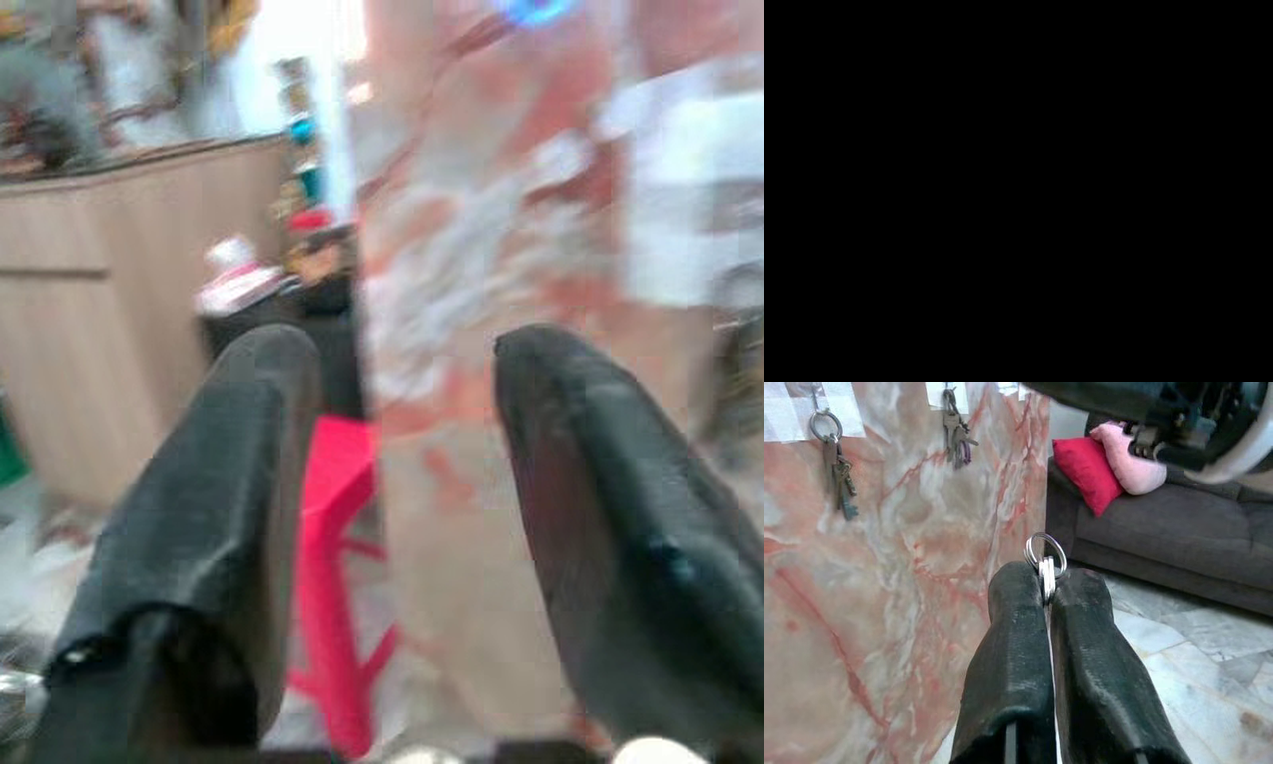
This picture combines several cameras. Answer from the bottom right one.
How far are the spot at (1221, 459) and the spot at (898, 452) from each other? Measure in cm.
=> About 35.0 centimeters
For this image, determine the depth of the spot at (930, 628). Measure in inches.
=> About 21.1 inches
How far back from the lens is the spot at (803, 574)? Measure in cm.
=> About 31.0 centimeters
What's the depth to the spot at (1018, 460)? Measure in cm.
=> About 71.1 centimeters
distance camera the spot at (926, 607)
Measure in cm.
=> About 51.1 centimeters
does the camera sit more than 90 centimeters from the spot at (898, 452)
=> No
